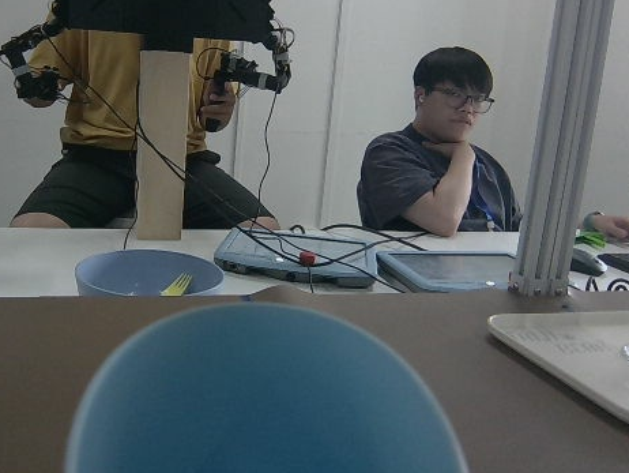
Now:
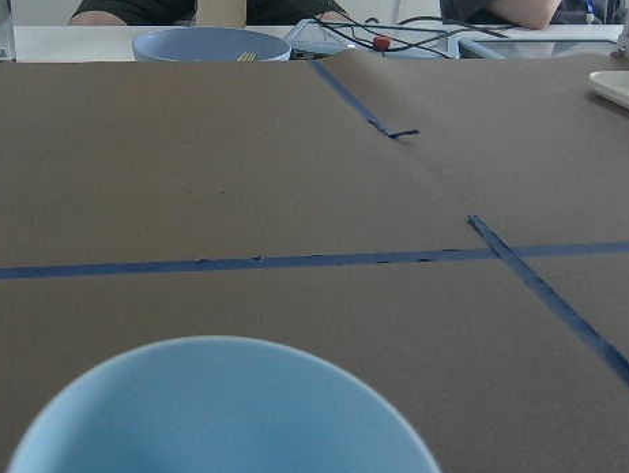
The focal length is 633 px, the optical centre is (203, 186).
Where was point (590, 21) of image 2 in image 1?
[491, 228]
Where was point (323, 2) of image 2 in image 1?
[254, 208]
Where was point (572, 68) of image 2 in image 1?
[474, 306]
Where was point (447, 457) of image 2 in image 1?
out of view
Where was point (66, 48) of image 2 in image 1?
[7, 255]
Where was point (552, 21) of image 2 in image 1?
[458, 228]
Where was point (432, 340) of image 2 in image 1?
out of view
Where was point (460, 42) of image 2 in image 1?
[378, 256]
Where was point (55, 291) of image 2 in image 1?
out of view
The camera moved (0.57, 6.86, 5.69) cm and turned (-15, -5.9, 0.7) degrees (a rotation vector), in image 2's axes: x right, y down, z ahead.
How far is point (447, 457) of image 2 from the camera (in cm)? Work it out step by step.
Match in image 1: out of view, so can't triangulate
Depth by eye ~ 22.2 cm
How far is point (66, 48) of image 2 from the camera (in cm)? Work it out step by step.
Match in image 1: (7, 255)
Lens distortion: small
Corrected for the turn = (7, 255) rotated by (15, 5.9, -0.7) degrees = (76, 90)
Parallax in y = 90 - 48 = 42 px
Pixels from centre = 90 - 186 = -96 px
Depth = (focal length * move down - pixels from centre * move ahead) / parallax = (633 * 6.86 - (-96) * 5.69) / 42 = (4342.38 - (-546.24)) / 42 = 4888.62 / 42 = 116.4 cm
